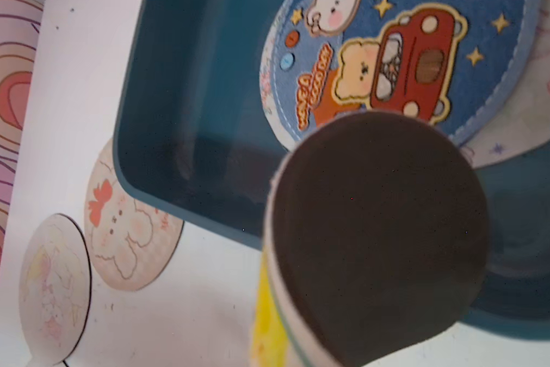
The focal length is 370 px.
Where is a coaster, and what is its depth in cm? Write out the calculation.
Location: (405, 25)
Endpoints: (278, 12), (538, 6)
Apparent size = √((538 - 278)² + (12 - 6)²) = 260 px
Real size ≈ 17.9 cm
Depth = focal length × real size / apparent size = 370 × 17.9 / 260 = 25.5 cm
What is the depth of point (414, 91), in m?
0.23
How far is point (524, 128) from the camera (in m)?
0.21
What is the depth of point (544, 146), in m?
0.21
